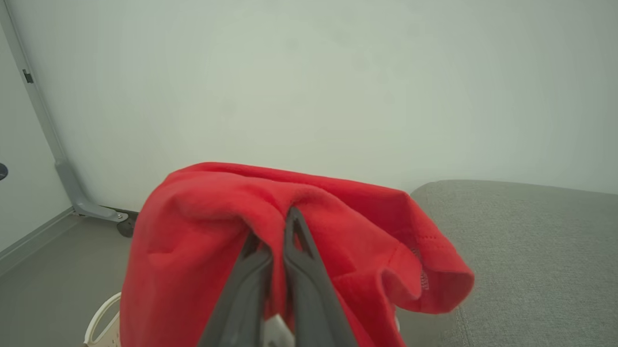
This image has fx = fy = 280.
> Which of the two, the point at (8, 212) or the seat at pixel (555, 267), is further from the camera?
the point at (8, 212)
> Looking at this photo, what's the depth of the point at (273, 22)?
approx. 57.3 centimetres
> Looking at this photo, is the point at (531, 222) or the point at (375, 192) farther from where the picture was taken?
the point at (531, 222)
> depth of the point at (357, 45)
approx. 55.8 centimetres
> If I'm looking through this camera, how far away is the point at (602, 161)?
approx. 53.8 centimetres
> Please tell me the depth of the point at (98, 291) as seen from the camera.
approx. 65.0 centimetres
> need distance the seat at pixel (555, 267) to the point at (8, 212)
approx. 115.8 centimetres
